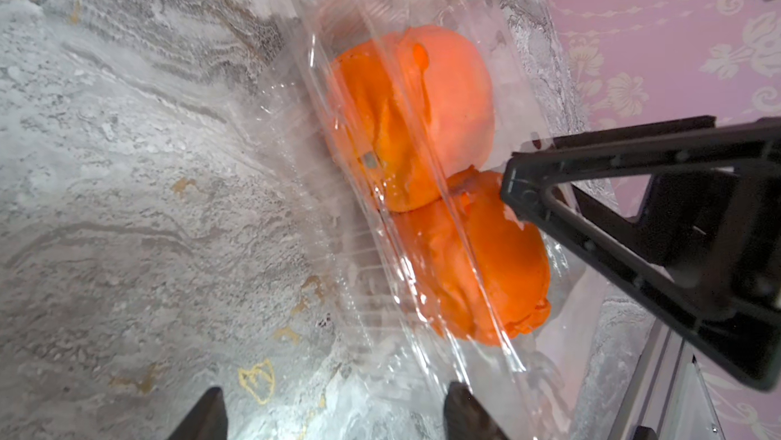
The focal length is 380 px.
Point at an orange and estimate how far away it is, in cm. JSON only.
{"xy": [444, 84], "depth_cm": 14.6}
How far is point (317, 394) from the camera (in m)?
0.159
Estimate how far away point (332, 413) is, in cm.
16.1
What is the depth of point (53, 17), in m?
0.131
